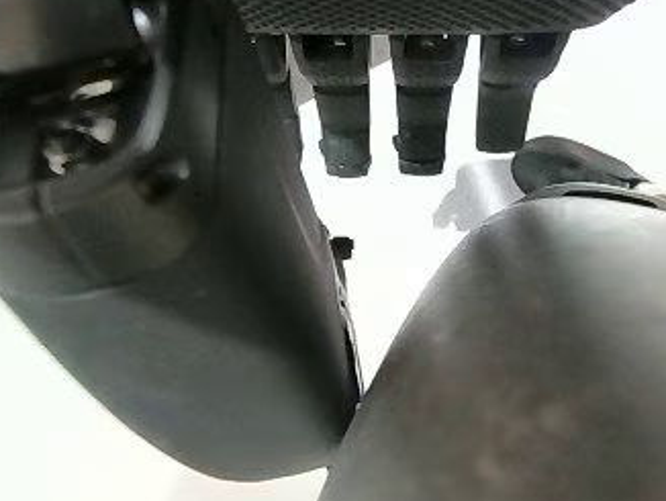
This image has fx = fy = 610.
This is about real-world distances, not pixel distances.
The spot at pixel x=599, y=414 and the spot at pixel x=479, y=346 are 1.6cm apart.
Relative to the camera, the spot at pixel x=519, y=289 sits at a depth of 8.2cm.
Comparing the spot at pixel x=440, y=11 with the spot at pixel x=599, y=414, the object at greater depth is the spot at pixel x=440, y=11.
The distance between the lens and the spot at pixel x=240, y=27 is 6.3cm.
